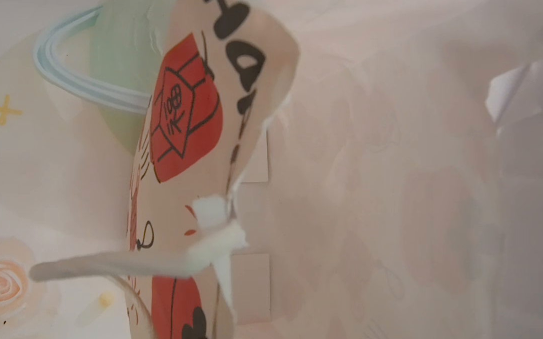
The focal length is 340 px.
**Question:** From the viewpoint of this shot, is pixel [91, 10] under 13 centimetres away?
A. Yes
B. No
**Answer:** B.

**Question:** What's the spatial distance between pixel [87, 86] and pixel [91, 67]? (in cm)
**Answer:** 1.6 centimetres.

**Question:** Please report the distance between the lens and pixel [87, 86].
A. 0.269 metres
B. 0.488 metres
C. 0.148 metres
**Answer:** A.

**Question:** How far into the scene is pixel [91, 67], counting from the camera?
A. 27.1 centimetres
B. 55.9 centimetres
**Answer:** A.

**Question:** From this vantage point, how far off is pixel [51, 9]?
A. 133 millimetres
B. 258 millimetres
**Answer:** B.

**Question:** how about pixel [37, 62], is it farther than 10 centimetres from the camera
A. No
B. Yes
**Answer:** B.

